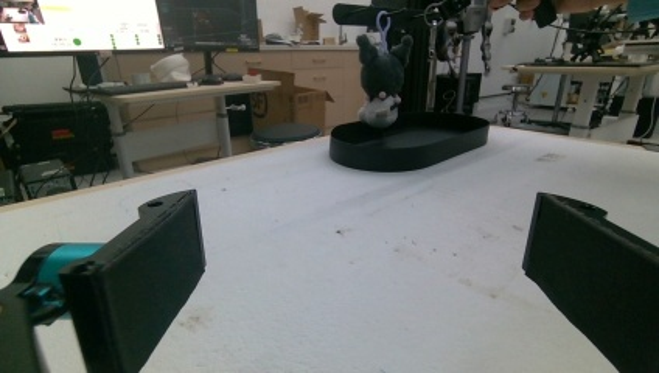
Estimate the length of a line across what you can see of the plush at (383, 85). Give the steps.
Actual size ≈ 10.6 cm
Edge pixels: (382, 126), (385, 50)
Size in pixels = √((385 - 382)² + (126 - 50)²) = 76 px
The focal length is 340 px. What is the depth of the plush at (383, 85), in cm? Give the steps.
Depth = focal length × actual size / size in pixels = 340 × 10.6 / 76 = 47.4 cm
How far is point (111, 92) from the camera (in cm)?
127.2
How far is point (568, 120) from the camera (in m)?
3.412
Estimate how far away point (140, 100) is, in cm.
125.5
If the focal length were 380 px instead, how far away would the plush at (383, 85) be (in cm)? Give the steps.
Depth = focal length × actual size / size in pixels = 380 × 10.6 / 76 = 53.0 cm
